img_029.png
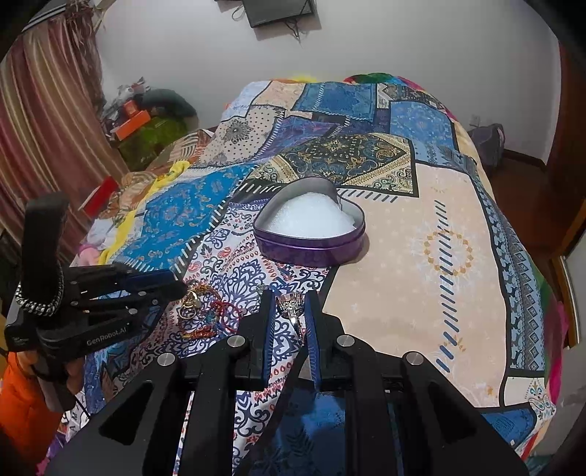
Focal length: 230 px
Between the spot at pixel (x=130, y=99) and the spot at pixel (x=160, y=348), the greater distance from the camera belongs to the spot at pixel (x=130, y=99).
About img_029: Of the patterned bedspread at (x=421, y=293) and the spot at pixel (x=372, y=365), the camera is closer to the spot at pixel (x=372, y=365).
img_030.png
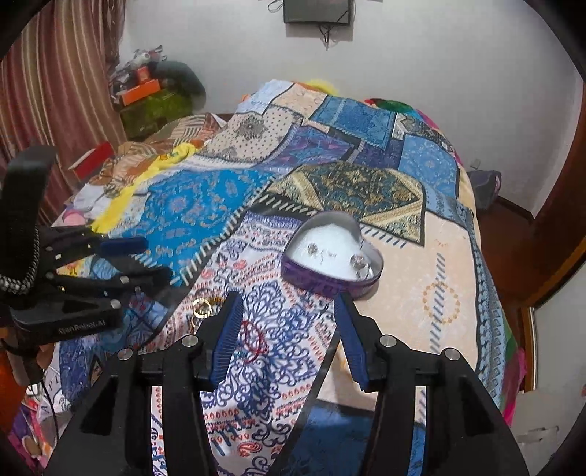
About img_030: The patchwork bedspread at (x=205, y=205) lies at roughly thirty-four centimetres from the camera.
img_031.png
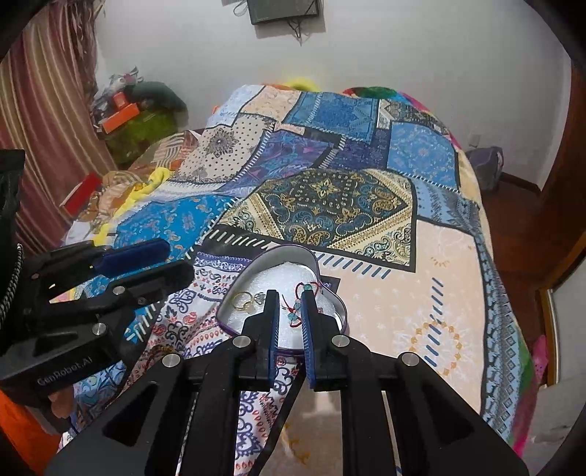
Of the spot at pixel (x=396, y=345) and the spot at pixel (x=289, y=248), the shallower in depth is the spot at pixel (x=396, y=345).
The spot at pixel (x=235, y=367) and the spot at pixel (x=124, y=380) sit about twenty-two centimetres from each other.
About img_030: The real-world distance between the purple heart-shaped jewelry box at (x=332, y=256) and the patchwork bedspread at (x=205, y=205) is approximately twenty-two centimetres.
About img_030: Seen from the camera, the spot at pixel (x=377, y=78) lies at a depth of one hundred five centimetres.
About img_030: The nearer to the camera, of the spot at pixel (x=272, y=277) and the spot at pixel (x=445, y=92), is the spot at pixel (x=272, y=277).
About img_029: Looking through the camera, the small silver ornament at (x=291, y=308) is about seventeen centimetres away.
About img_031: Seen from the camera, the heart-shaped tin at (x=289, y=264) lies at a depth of twenty-one centimetres.
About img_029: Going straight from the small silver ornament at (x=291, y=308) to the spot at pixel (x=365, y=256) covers eight centimetres.
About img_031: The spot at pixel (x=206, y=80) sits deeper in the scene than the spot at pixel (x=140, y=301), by one hundred thirteen centimetres.
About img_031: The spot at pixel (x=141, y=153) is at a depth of one hundred eight centimetres.
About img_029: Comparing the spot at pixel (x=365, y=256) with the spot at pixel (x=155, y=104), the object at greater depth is the spot at pixel (x=155, y=104).
